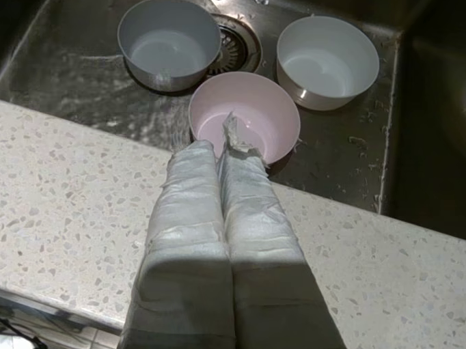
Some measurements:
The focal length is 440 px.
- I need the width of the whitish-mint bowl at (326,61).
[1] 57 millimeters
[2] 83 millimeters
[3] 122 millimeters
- [3] 122 millimeters
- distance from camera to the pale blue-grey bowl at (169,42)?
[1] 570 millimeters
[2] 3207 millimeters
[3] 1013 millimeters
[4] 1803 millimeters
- [1] 570 millimeters
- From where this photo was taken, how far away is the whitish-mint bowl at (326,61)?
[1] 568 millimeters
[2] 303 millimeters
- [1] 568 millimeters
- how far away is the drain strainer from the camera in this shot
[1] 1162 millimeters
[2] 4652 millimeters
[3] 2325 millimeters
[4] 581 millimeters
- [4] 581 millimeters
